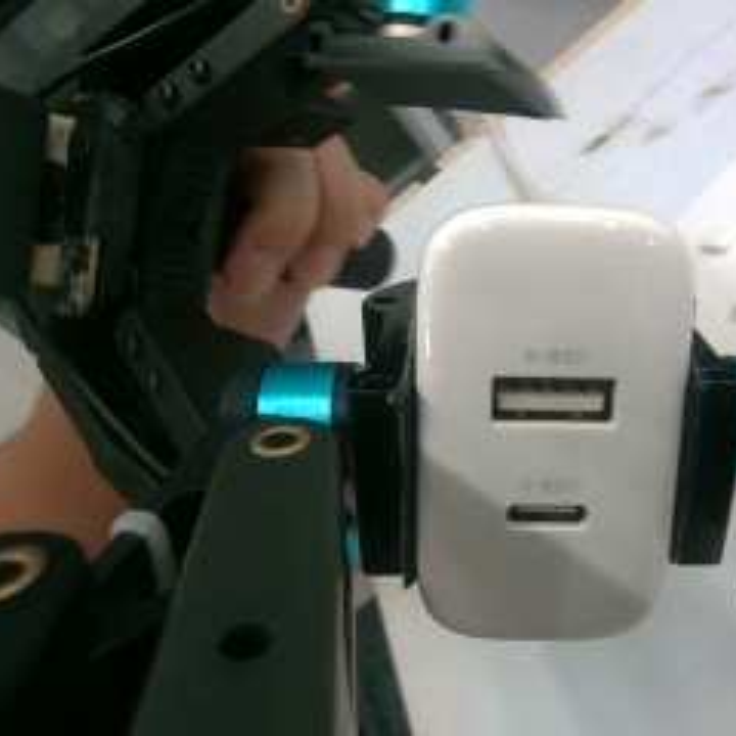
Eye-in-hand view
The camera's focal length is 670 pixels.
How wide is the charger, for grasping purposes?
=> approximately 1.4 inches
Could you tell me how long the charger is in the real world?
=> approximately 2.4 inches
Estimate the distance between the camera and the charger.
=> approximately 3.6 inches
